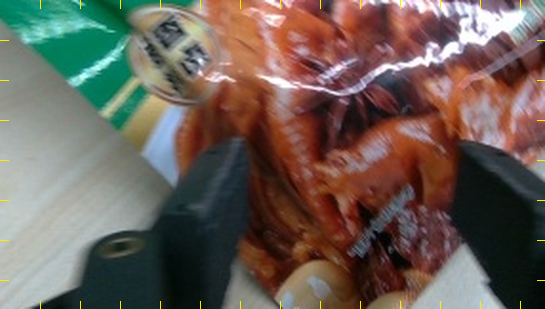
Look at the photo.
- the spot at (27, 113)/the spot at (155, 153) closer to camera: The spot at (155, 153).
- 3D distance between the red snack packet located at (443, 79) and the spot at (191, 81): 0.057 m.
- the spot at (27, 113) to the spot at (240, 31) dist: 0.093 m.
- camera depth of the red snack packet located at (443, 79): 0.093 m.
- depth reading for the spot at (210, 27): 0.089 m.
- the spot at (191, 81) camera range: 0.090 m.
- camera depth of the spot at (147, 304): 0.054 m.
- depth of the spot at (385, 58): 0.091 m.
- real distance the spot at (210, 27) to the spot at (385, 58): 0.039 m.
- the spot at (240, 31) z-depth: 0.090 m.
